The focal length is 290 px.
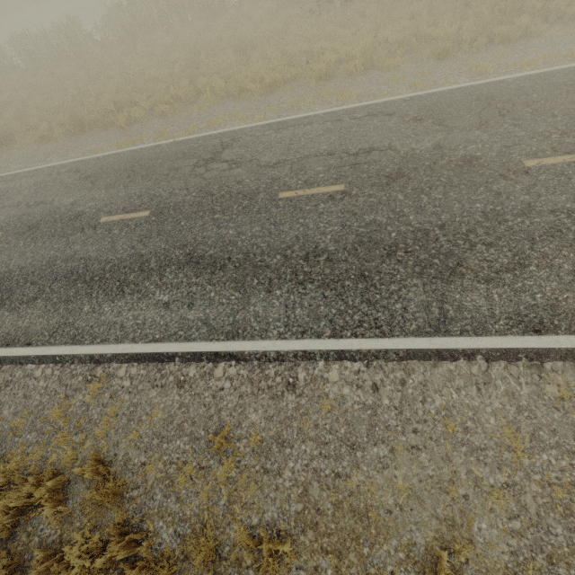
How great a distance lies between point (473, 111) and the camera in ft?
22.7

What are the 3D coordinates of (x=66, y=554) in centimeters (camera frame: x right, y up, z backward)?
(-312, -376, -405)

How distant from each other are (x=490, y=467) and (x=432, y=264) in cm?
299

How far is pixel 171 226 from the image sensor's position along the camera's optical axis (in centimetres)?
699

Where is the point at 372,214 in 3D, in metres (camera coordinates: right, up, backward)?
(1.72, 1.48, -5.82)

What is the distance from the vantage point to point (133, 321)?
5797mm

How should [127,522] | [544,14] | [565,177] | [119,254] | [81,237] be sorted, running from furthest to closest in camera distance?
[544,14] > [81,237] > [119,254] > [565,177] > [127,522]

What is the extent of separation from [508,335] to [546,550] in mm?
2436

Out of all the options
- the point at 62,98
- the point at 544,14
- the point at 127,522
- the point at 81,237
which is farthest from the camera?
the point at 62,98

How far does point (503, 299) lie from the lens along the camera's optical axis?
4438 mm

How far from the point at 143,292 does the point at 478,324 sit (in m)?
6.22

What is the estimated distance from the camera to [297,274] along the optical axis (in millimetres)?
5484

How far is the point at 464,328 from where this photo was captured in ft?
14.3

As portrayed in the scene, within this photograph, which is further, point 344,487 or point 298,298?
point 298,298

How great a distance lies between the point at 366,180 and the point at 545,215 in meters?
3.27

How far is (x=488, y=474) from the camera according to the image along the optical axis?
355 centimetres

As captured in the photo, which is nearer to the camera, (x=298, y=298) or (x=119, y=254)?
(x=298, y=298)

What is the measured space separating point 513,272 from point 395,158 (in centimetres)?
353

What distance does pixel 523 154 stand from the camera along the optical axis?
5.80m

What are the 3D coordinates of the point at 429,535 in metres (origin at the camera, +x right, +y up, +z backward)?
(1.65, -2.87, -3.33)

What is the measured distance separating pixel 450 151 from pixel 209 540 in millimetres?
8133

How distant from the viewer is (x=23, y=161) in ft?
38.5

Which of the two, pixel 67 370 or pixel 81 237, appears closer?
pixel 67 370
